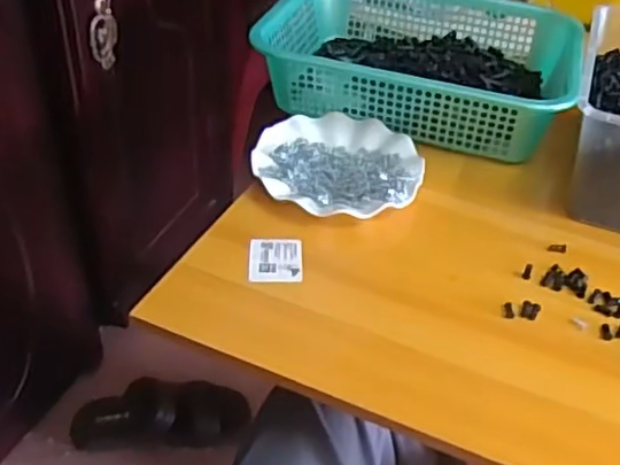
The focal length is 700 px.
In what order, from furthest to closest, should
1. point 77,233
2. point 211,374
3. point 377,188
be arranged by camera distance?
point 211,374 → point 77,233 → point 377,188

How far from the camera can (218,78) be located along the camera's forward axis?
1213 millimetres

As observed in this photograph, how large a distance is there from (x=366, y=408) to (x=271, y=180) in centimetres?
27.1

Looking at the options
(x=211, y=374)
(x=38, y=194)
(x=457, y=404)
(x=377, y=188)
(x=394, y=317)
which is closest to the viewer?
(x=457, y=404)

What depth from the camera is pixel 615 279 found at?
0.660 metres

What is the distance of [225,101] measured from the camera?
1264 mm

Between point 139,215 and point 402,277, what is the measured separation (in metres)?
0.583

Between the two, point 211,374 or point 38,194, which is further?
point 211,374

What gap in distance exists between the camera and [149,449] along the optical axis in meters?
1.094

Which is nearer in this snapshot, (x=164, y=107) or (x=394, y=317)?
(x=394, y=317)

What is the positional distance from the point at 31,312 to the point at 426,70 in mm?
619

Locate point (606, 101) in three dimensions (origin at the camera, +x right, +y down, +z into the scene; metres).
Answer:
(0.341, -0.150, 0.771)

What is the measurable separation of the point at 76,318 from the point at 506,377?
71.1cm

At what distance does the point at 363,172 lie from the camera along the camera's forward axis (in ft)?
2.475

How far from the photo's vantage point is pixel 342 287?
65.4cm

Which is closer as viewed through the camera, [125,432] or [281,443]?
[281,443]

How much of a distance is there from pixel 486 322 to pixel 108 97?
1.902 feet

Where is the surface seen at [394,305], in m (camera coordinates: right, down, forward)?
(0.079, 0.067, 0.640)

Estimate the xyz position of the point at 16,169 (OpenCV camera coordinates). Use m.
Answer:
(-0.349, -0.077, 0.865)

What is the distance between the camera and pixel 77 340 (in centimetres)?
109.9

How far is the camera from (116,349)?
116.5cm

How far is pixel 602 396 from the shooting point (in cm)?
56.8

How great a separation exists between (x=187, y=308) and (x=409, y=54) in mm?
514
